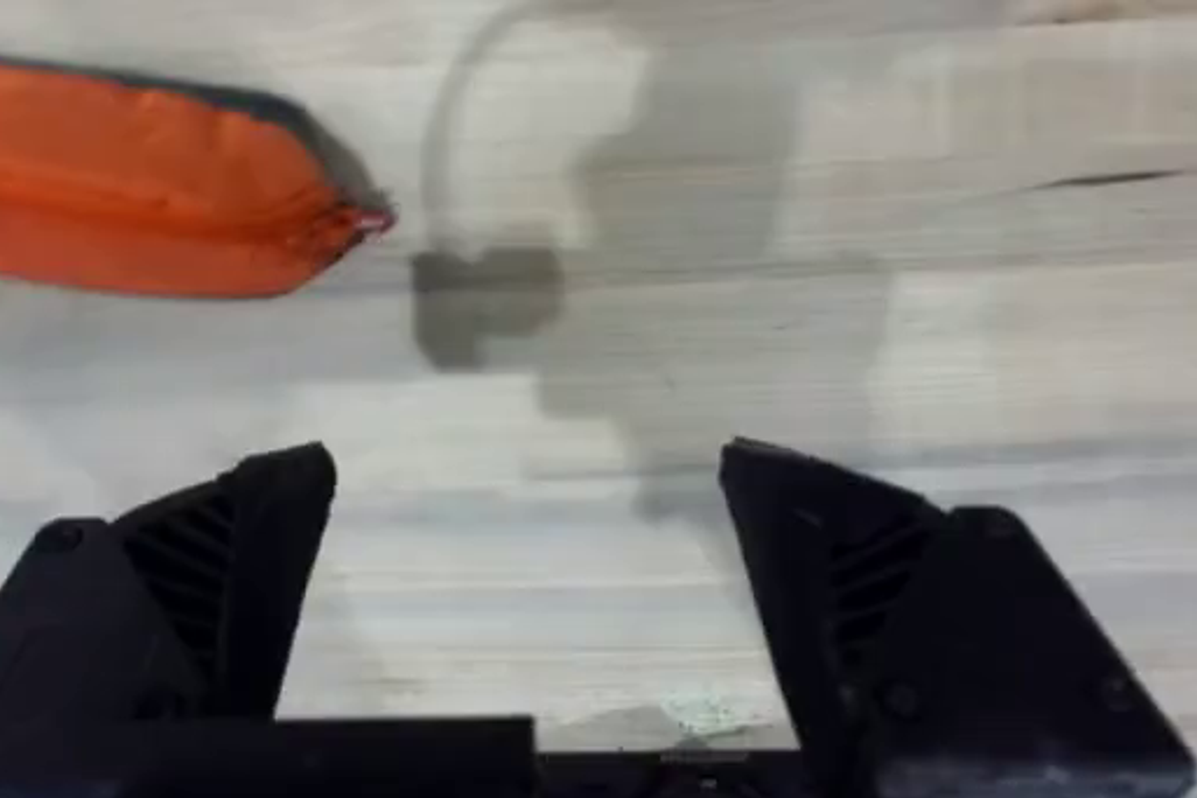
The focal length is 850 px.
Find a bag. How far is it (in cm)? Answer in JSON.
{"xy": [115, 183], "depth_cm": 27.0}
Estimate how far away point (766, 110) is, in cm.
33.5
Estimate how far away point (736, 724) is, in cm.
43.1
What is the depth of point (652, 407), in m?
0.377
